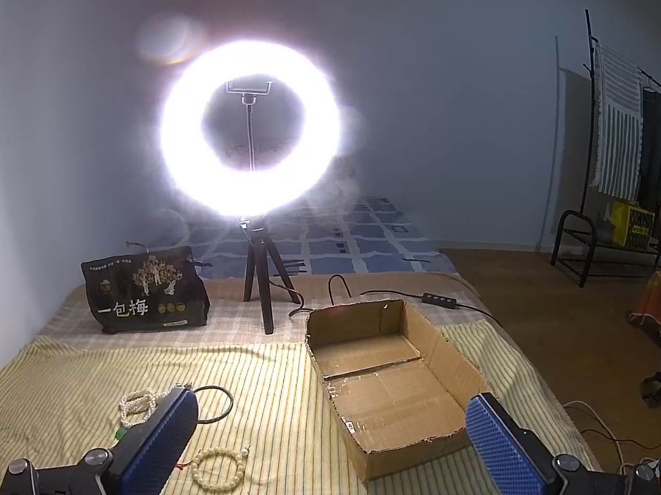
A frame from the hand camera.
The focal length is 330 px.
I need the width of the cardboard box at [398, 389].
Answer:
0.181 metres.
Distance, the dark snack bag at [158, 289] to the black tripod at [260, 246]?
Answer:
0.204 metres.
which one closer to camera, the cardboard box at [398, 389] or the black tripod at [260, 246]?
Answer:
The cardboard box.
